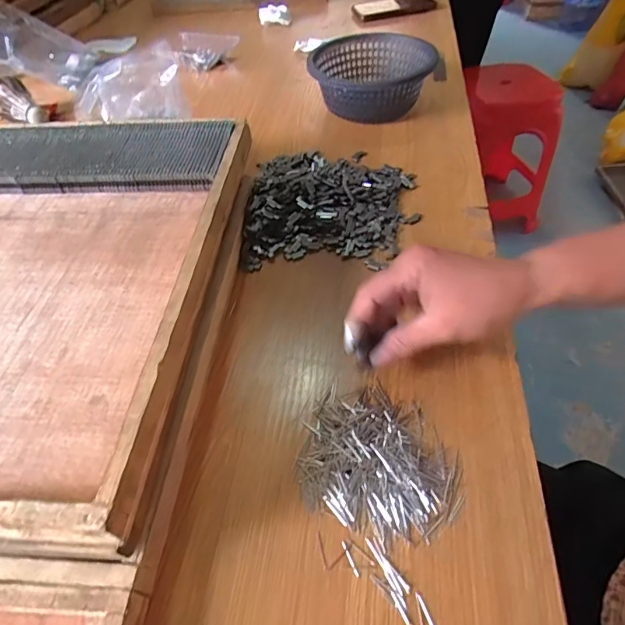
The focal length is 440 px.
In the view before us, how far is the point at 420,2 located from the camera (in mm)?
899

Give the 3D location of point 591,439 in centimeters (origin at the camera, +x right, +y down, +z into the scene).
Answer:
(68.2, 31.0, 106.9)

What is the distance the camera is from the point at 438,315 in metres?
0.287

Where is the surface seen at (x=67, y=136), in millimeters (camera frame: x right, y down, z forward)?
(-254, -182, 453)

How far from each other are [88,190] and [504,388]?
408mm

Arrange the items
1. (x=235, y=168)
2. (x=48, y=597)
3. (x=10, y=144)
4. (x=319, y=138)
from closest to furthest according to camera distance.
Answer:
(x=48, y=597) < (x=235, y=168) < (x=10, y=144) < (x=319, y=138)

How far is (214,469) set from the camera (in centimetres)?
30.0

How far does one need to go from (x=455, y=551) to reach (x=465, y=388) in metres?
0.113

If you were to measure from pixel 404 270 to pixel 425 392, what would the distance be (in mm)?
100

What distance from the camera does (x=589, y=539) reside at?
400 millimetres

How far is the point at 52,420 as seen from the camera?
0.852ft

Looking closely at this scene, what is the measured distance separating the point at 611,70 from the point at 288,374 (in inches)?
90.22

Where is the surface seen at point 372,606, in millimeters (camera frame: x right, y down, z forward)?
(34, 165, 245)

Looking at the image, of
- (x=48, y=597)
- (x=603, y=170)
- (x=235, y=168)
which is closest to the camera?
(x=48, y=597)

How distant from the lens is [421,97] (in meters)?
0.634

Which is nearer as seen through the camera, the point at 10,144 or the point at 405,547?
the point at 405,547

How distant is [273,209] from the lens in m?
0.446

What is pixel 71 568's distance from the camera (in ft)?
0.795

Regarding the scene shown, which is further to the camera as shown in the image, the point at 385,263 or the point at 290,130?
the point at 290,130

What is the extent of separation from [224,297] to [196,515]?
0.172m

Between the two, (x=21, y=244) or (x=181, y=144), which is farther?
(x=181, y=144)

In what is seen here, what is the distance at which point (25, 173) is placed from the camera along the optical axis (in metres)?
0.418

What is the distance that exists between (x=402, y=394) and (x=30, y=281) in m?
0.301
